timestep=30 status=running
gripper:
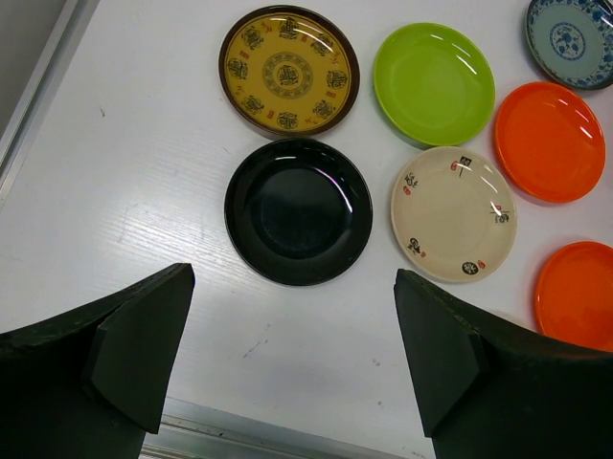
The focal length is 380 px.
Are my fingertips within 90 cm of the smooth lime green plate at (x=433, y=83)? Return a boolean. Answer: true
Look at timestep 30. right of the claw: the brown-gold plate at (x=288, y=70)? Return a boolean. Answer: false
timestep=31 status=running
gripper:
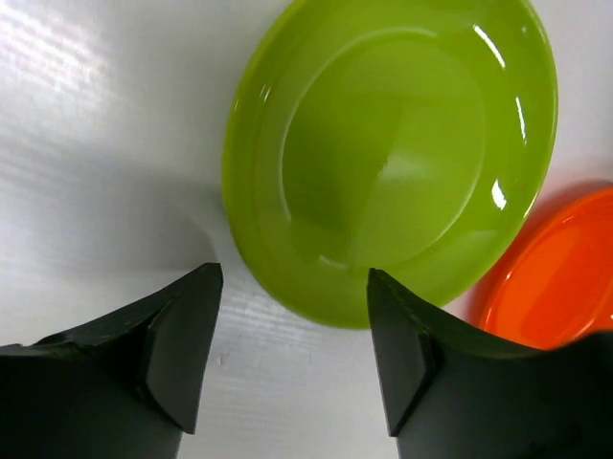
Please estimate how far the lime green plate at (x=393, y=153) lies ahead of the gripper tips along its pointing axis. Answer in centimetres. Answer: 4.7
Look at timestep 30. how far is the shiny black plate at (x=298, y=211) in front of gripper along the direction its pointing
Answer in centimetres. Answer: 18.1
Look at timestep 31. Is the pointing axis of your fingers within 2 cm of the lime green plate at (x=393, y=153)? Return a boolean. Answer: false
